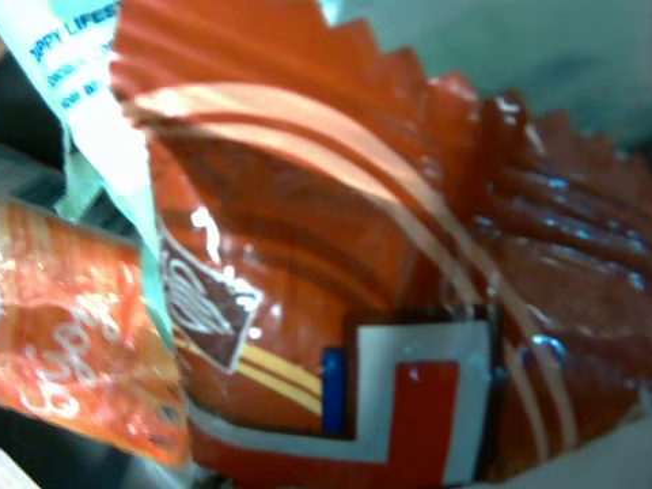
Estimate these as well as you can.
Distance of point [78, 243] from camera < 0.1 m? yes
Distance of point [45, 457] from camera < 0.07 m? no
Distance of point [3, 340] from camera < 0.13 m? yes
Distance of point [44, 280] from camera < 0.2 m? yes
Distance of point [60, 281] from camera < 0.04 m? no
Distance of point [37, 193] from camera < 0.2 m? yes
